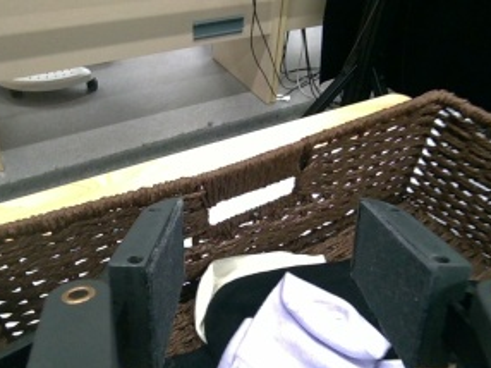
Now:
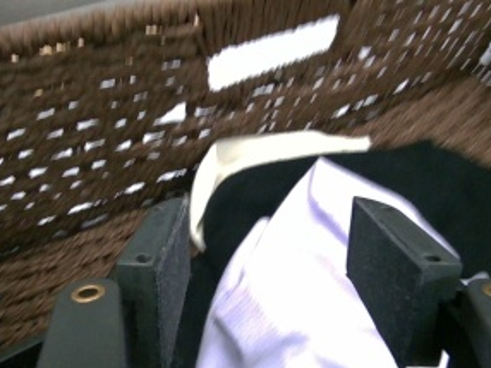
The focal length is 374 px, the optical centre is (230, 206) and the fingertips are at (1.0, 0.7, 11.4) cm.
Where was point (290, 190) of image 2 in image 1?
[269, 293]
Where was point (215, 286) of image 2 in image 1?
out of view
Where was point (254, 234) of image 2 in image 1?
[243, 328]
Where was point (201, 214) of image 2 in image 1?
[203, 315]
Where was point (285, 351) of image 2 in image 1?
out of view
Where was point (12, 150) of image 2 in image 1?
[76, 272]
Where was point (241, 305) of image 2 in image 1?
out of view
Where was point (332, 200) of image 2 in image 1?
[298, 300]
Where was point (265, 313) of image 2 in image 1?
out of view
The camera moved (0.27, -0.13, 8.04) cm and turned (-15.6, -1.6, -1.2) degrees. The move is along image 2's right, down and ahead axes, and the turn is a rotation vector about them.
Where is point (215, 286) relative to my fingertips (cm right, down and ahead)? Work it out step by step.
In image 1: out of view, so can't triangulate
Depth by eye ~ 18.2 cm
Right of the camera = (x - centre x) * depth / focal length = (215 - 230) * 18.2 / 374 = -0.7 cm
Down from the camera = (y - centre y) * depth / focal length = (286 - 206) * 18.2 / 374 = 3.9 cm
From the fingertips = (right, down, depth) - fingertips = (-0.7, 3.9, 18.2) - (1.0, 0.7, 11.4) = (-1.7, 3.2, 6.8) cm
Would closing now pinch that exact spot? no
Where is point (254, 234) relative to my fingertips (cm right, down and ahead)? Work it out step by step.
In image 1: (243, 328)
Lens distortion: small
Corrected for the turn = (243, 328) rotated by (15.6, 1.6, 1.2) degrees = (251, 223)
Parallax in y = 223 - 234 = -11 px
Pixels from centre = 223 - 206 = 17 px
Depth = (focal length * move down - pixels from centre * move ahead) / parallax = (374 * (-0.13) - 17 * 8.04) / (-11) = (-48.62 - 136.68) / (-11) = -185.3 / (-11) = 16.8 cm
Right of the camera = (x - centre x) * depth / focal length = (254 - 230) * 16.8 / 374 = 1.1 cm
Down from the camera = (y - centre y) * depth / focal length = (234 - 206) * 16.8 / 374 = 1.3 cm
From the fingertips = (right, down, depth) - fingertips = (1.1, 1.3, 16.8) - (1.0, 0.7, 11.4) = (0.1, 0.6, 5.4) cm
Would closing now pinch that exact spot? no
